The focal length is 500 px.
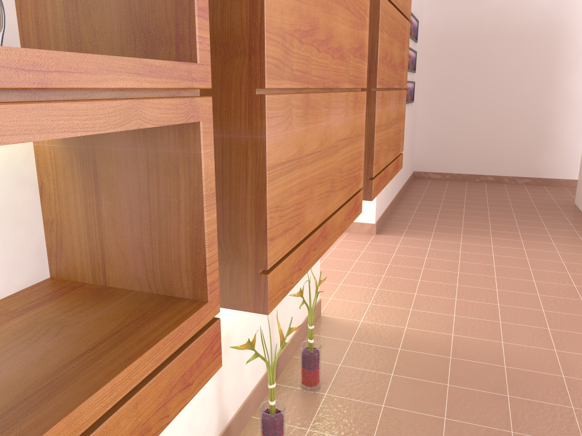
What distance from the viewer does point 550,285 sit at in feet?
10.7

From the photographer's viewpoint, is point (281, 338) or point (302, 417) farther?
point (302, 417)

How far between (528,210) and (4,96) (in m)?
5.51

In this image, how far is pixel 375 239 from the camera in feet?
13.9

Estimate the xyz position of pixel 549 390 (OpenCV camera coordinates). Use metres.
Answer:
(1.09, 0.73, 2.12)

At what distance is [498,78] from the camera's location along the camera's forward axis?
6.46m

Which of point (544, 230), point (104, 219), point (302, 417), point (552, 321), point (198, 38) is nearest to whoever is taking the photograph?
point (198, 38)

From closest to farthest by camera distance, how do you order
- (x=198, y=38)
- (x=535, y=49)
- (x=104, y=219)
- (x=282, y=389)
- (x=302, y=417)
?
(x=198, y=38), (x=104, y=219), (x=302, y=417), (x=282, y=389), (x=535, y=49)

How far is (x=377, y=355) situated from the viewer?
94.4 inches

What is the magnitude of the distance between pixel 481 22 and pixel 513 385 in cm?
548

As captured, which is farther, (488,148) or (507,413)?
(488,148)

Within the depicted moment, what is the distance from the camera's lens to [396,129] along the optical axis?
2.49 m

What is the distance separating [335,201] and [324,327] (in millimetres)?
1406

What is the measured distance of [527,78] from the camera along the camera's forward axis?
6.34 m

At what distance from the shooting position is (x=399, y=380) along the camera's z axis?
2.20 metres

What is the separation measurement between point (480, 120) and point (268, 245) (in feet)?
20.9

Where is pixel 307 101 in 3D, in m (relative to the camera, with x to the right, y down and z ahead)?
(0.04, -0.26, 1.11)

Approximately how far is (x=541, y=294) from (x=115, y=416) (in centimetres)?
310

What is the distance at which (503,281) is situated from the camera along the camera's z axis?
3321 millimetres

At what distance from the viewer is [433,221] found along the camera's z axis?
15.8 ft

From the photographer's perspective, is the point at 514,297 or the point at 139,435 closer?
the point at 139,435

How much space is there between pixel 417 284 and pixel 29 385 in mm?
2947

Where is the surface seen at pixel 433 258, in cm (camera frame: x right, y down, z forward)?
(107, 30, 377)
